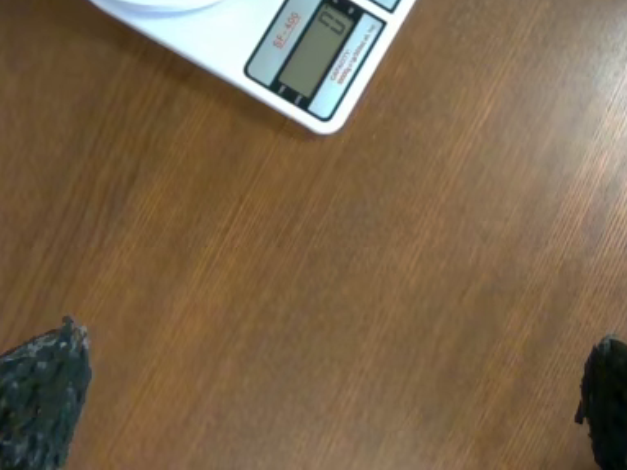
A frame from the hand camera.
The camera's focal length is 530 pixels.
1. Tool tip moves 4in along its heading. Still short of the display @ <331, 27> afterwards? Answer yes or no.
yes
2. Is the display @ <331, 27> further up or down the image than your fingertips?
up
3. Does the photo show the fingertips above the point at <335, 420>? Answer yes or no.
yes
